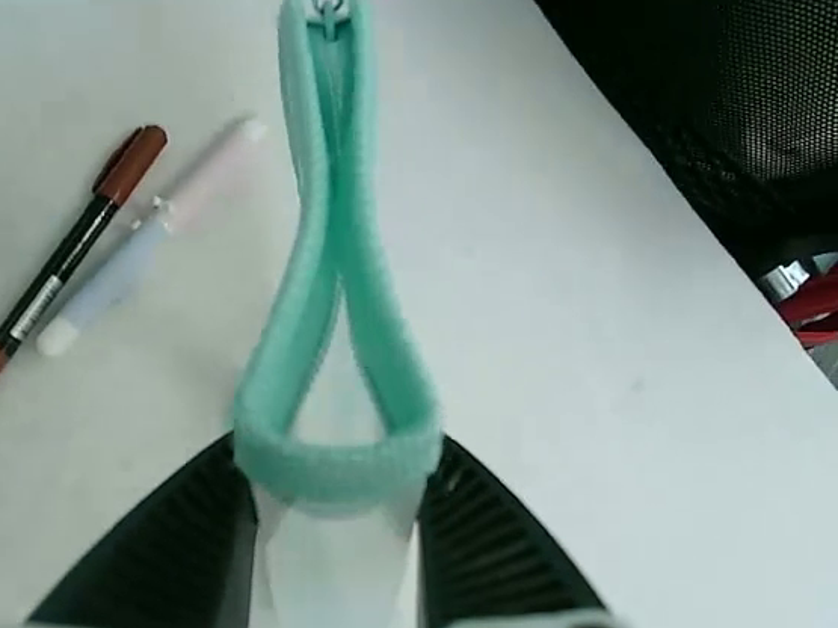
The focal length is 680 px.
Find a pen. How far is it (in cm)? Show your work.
Location: (215, 165)
Edge pixels: (47, 355), (255, 118)
Apparent size = sqrt((255 - 47)**2 + (355 - 118)**2) = 315 px
Real size ~ 12.7 cm
Distance = focal length * real size / apparent size = 680 * 12.7 / 315 = 27.4 cm
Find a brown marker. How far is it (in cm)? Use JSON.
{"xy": [132, 160], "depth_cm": 26.5}
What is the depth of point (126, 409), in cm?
25.7
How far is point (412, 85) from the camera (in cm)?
31.6
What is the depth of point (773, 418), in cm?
35.6
